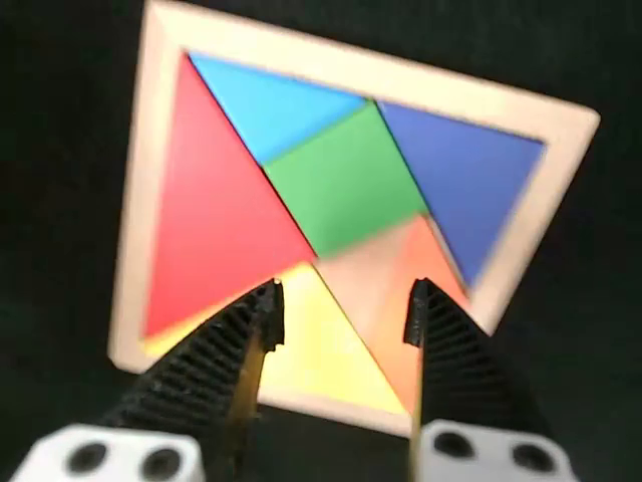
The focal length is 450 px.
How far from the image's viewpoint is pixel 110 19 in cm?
12.9

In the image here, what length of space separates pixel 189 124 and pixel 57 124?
0.043 meters

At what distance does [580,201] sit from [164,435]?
0.133 meters

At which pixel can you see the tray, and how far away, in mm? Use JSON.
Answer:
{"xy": [351, 70], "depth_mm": 125}

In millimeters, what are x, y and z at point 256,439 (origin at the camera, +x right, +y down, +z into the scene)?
(-24, 82, 184)

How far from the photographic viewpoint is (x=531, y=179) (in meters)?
0.136

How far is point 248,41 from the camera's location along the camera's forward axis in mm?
124

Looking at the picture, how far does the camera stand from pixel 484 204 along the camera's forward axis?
14.0cm

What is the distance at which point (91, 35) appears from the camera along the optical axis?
0.131 meters

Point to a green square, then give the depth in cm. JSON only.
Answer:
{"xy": [341, 185], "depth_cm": 14.0}

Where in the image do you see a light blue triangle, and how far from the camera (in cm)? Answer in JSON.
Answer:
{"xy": [276, 105], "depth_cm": 13.2}

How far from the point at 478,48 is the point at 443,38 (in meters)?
0.010

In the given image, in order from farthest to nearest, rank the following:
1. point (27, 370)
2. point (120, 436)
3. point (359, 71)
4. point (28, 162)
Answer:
point (27, 370) → point (28, 162) → point (359, 71) → point (120, 436)

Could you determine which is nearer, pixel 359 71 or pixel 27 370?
pixel 359 71

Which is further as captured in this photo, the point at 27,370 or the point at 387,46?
the point at 27,370

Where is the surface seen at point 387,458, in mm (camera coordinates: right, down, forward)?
(29, 90, 184)

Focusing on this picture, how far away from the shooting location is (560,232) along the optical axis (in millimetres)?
145

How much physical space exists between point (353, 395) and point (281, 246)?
0.064 m

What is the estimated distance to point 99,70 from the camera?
13.5cm

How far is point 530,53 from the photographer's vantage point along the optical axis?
0.415 ft

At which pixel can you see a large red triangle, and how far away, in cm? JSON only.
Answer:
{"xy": [216, 211], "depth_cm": 14.5}

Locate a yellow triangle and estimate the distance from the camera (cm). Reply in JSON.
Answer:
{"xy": [321, 351], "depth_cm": 16.2}

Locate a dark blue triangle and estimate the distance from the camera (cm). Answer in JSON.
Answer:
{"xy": [466, 171], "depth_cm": 13.6}
